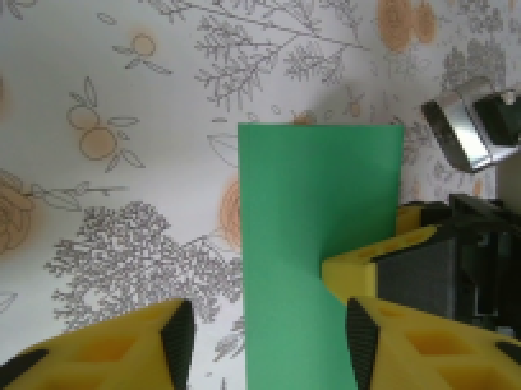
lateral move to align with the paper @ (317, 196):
right 3 cm
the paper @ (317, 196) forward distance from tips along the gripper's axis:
8 cm
